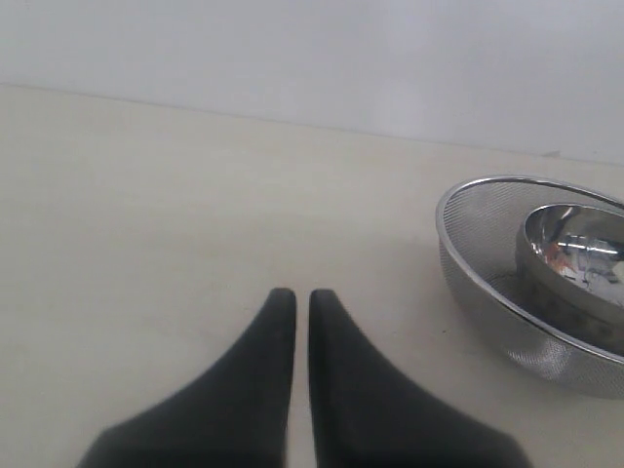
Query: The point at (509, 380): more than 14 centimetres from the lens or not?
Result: yes
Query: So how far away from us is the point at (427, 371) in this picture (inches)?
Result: 12.6 inches
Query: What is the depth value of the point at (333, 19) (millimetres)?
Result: 568 millimetres
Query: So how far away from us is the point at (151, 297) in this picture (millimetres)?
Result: 346 millimetres
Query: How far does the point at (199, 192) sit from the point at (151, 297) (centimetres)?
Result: 14.9 centimetres
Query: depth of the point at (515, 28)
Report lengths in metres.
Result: 0.558 metres
